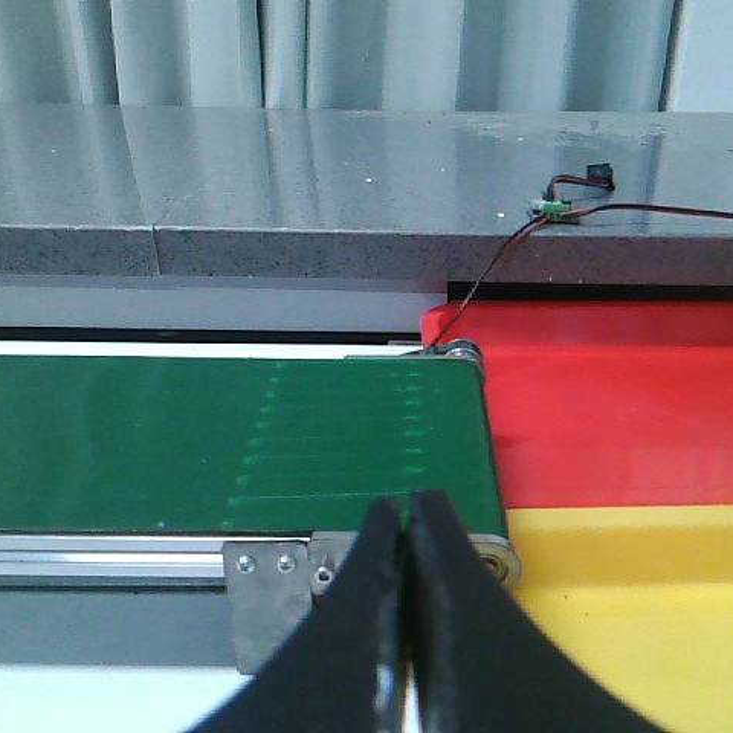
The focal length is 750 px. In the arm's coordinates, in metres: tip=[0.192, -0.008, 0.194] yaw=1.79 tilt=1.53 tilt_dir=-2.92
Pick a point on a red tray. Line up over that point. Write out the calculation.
Red tray: at (625, 403)
Going straight down, the gripper lands: below the image
Error right in the image: about 0.145 m
Error up in the image: about 0.366 m
Image right, in the arm's axes = (cos(yaw), sin(yaw)) = (cos(1.79), sin(1.79)) = (-0.217, 0.976)
Image up, in the arm's axes = (-sin(yaw), cos(yaw)) = (-0.976, -0.217)
Move = error right * image right + error up * image up = 0.145 * (-0.217, 0.976) + 0.366 * (-0.976, -0.217) = (-0.389, 0.062) m
New position = tip + move = (0.192, -0.008) + (-0.389, 0.062) = (-0.197, 0.054) m
Length of the move = sqrt((-0.389)^2 + 0.062^2) = 0.394 m
Already lined up (within 0.02 m)? 0.394 >= 0.02, so no
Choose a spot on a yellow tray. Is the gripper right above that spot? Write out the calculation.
Yellow tray: at (720, 617)
Going straight down, the gripper lands: below the image
Error right in the image: about 0.136 m
Error up in the image: about 0.174 m
Image right, in the arm's axes = (cos(yaw), sin(yaw)) = (cos(1.79), sin(1.79)) = (-0.217, 0.976)
Image up, in the arm's axes = (-sin(yaw), cos(yaw)) = (-0.976, -0.217)
Move = error right * image right + error up * image up = 0.136 * (-0.217, 0.976) + 0.174 * (-0.976, -0.217) = (-0.199, 0.095) m
New position = tip + move = (0.192, -0.008) + (-0.199, 0.095) = (-0.007, 0.087) m
Length of the move = sqrt((-0.199)^2 + 0.095^2) = 0.221 m
Lined up (within 0.02 m)? 0.221 >= 0.02, so no
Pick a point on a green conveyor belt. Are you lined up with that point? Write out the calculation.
Green conveyor belt: at (37, 443)
Going straight down, the gripper lands: below the image
Error right in the image: about -0.173 m
Error up in the image: about 0.208 m
Image right, in the arm's axes = (cos(yaw), sin(yaw)) = (cos(1.79), sin(1.79)) = (-0.217, 0.976)
Image up, in the arm's axes = (-sin(yaw), cos(yaw)) = (-0.976, -0.217)
Move = error right * image right + error up * image up = -0.173 * (-0.217, 0.976) + 0.208 * (-0.976, -0.217) = (-0.165, -0.214) m
New position = tip + move = (0.192, -0.008) + (-0.165, -0.214) = (0.027, -0.222) m
Length of the move = sqrt((-0.165)^2 + (-0.214)^2) = 0.270 m
Lined up (within 0.02 m)? 0.270 >= 0.02, so no
